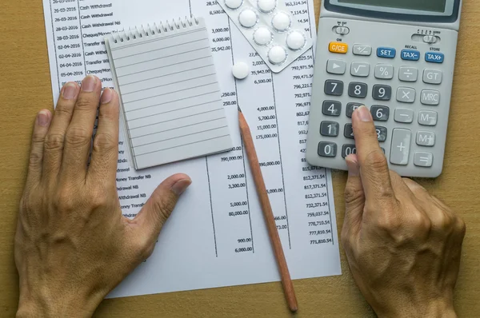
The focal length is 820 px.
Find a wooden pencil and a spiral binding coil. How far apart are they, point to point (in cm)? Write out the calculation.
Wooden pencil: pixel (267, 214), depth ≈ 69.7 cm
Spiral binding coil: pixel (153, 29), depth ≈ 69.7 cm
Gap across the image ≈ 18.4 cm
Depth gap = 69.7 - 69.7 = 0.0 cm
Straight-line distance = sqrt(gap across the image^2 + depth gap^2) = sqrt(18.4^2 + 0.0^2) = 18.4 cm
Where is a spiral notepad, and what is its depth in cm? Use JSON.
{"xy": [169, 93], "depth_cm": 69.5}
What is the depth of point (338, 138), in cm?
68.7
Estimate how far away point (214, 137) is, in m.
0.699
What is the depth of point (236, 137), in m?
0.702
